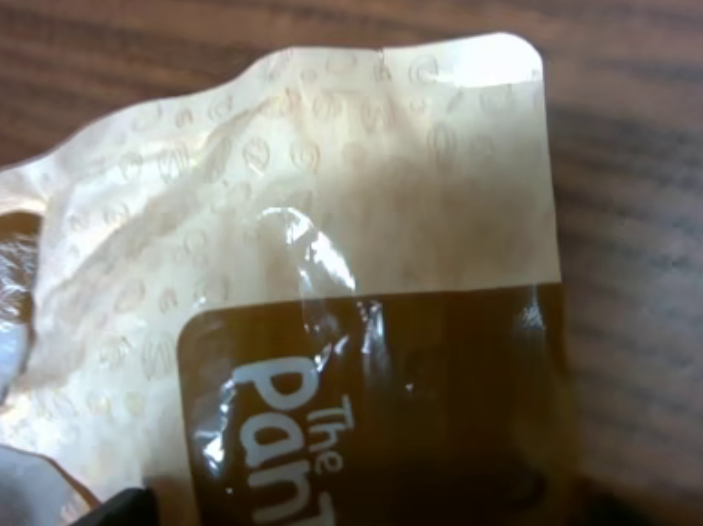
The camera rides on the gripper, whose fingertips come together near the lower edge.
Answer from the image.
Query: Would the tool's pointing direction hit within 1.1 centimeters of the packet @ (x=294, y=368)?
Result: No.
